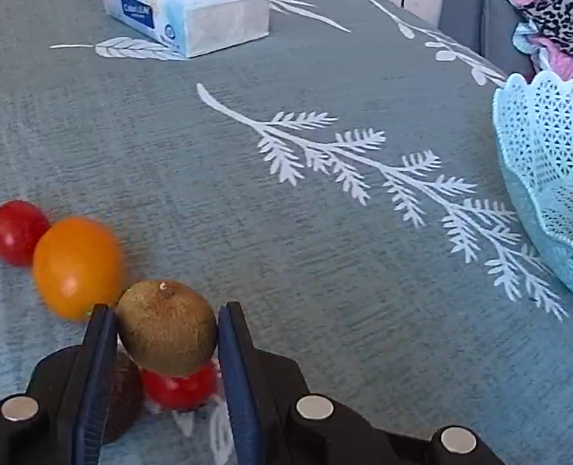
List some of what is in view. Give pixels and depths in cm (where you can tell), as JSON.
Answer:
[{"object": "dark round fruit", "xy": [121, 400]}, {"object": "red tomato", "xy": [178, 386]}, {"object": "brown kiwi", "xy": [164, 338], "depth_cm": 11.3}, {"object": "tissue box", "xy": [184, 10], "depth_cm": 30.7}]

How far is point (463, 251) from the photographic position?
249 mm

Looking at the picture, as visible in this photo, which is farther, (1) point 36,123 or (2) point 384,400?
(1) point 36,123

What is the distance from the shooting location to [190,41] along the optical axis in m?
0.328

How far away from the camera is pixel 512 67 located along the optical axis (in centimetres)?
138.2

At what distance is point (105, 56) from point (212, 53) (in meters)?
0.083

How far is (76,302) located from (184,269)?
5.5 cm

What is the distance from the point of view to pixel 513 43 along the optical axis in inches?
52.69

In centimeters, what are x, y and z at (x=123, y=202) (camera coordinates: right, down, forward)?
(-8.0, -1.5, 22.6)

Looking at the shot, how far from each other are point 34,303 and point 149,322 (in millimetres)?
93

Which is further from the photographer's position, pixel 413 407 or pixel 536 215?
pixel 536 215

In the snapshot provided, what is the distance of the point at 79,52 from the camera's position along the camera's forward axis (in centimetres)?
31.7

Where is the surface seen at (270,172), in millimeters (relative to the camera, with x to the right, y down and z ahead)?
(-8, -33, 262)

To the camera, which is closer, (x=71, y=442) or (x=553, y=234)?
(x=71, y=442)

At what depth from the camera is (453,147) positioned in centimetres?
32.2

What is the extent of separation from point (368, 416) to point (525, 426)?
3.05 inches

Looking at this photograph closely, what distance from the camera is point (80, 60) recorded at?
1.012 feet

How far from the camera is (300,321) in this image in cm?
20.0
